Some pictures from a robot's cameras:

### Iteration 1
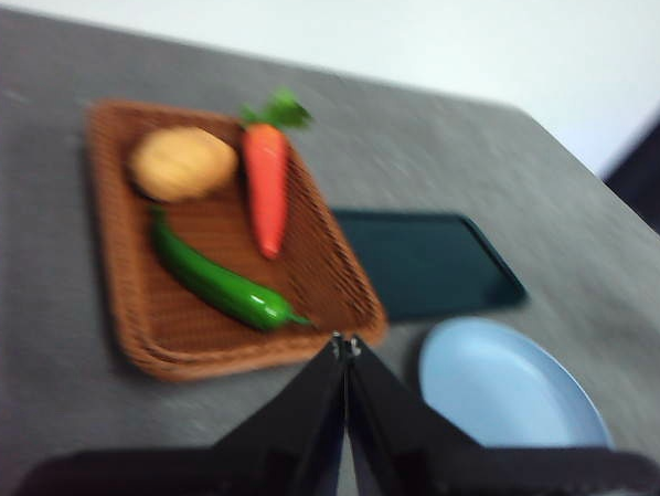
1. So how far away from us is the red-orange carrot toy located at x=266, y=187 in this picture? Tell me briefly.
I'd say 47.9 centimetres.
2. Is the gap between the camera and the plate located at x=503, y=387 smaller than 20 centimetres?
no
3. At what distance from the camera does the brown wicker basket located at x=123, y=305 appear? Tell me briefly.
Its depth is about 31.4 centimetres.

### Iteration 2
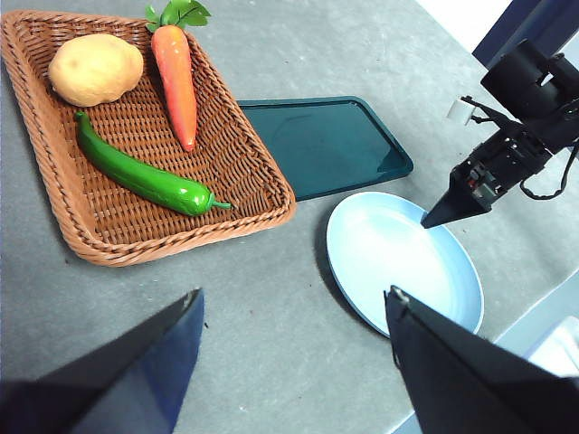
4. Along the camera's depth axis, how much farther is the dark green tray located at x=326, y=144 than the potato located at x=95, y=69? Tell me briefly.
by 17.7 centimetres
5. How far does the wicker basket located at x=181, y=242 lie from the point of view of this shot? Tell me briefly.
31.2 centimetres.

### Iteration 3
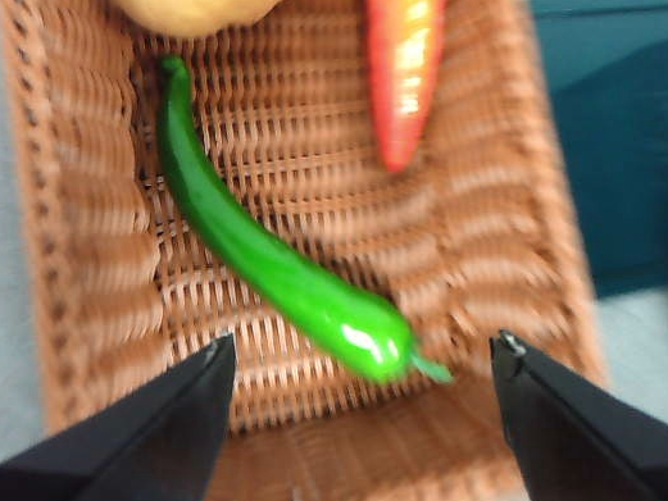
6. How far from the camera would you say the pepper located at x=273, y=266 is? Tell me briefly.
About 22.9 centimetres.
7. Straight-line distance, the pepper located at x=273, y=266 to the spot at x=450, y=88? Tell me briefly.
About 11.6 centimetres apart.
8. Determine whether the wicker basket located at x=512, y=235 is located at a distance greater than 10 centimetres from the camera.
yes
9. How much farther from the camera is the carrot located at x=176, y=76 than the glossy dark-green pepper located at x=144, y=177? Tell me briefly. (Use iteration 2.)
About 7.3 centimetres.
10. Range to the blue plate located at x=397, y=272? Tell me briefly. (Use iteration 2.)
About 47.3 centimetres from the camera.
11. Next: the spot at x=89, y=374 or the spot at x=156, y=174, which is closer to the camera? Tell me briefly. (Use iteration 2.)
That's the spot at x=89, y=374.
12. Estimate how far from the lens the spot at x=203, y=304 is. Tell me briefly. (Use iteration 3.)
Somewhere near 25.1 centimetres.
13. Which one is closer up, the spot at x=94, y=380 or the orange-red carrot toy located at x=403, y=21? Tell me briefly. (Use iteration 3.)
Closer: the spot at x=94, y=380
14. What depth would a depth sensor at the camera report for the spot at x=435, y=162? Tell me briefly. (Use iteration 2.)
65.3 centimetres from the camera.
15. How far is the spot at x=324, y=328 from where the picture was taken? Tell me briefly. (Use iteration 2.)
39.0 centimetres or so.
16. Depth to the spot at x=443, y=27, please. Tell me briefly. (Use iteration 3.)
That's 25.9 centimetres.
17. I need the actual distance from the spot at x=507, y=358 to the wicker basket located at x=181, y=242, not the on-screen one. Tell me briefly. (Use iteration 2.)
Around 26.2 centimetres, point to point.
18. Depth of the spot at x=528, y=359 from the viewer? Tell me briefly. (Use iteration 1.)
Somewhere near 51.9 centimetres.
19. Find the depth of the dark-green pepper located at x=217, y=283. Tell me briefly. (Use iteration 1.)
Approximately 38.6 centimetres.
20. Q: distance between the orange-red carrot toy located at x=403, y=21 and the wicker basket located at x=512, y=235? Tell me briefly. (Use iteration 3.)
Around 10.3 centimetres, point to point.
